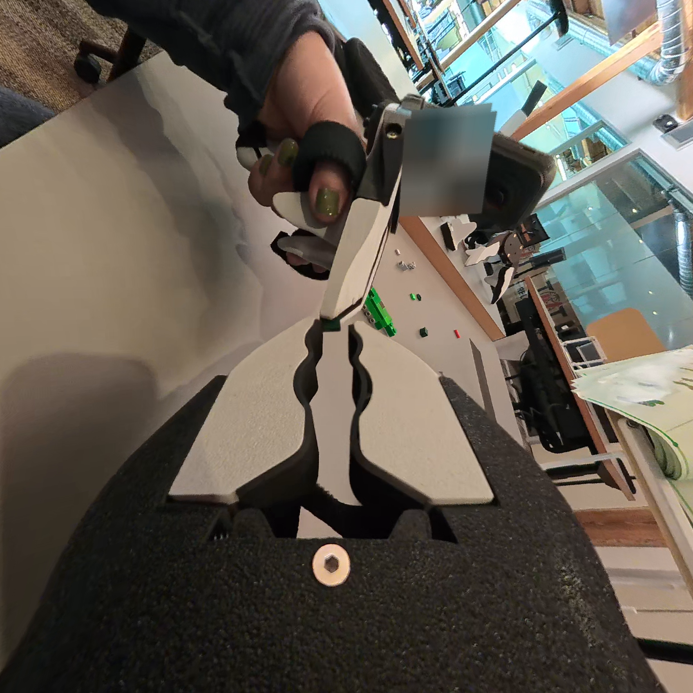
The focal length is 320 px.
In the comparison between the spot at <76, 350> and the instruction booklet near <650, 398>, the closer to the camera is the spot at <76, 350>.
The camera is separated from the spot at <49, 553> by 9.9 centimetres.
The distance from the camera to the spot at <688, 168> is 398.5 centimetres.
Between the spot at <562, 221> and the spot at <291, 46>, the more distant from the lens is the spot at <562, 221>.
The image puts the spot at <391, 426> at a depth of 7.9 centimetres.
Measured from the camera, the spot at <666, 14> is 323.9 centimetres away.
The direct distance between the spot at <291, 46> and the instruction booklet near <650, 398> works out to 50.6 centimetres.
